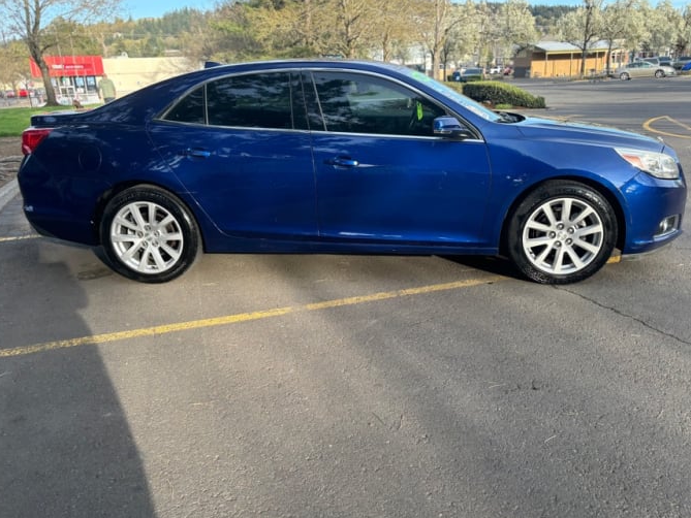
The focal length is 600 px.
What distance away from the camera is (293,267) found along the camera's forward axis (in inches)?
201

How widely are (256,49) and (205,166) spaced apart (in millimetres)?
42684

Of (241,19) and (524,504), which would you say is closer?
(524,504)

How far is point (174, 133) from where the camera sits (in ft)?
14.7

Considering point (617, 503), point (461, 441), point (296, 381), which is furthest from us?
point (296, 381)

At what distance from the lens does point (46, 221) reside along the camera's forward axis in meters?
4.82

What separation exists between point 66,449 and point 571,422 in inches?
90.1

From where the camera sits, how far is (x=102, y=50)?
5680 centimetres

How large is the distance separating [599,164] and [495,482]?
2.67 m

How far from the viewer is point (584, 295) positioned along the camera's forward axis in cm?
421

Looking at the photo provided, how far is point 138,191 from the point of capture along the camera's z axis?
14.9ft

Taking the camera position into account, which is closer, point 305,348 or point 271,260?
point 305,348

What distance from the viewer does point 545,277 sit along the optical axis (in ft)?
14.4

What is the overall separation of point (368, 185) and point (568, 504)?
2.62 meters

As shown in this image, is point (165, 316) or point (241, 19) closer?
point (165, 316)

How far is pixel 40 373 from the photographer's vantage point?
341 centimetres

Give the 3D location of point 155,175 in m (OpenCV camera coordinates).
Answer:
(-1.39, -0.61, 4.49)

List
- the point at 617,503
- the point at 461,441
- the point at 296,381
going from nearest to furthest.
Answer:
the point at 617,503
the point at 461,441
the point at 296,381

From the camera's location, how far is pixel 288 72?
4.46 m

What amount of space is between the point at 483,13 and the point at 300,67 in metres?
66.6

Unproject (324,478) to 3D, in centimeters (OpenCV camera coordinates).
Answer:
(-8, 90, 243)

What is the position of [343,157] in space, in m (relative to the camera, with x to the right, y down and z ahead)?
(-0.01, -0.72, 4.28)

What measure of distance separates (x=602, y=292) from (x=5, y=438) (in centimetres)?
376
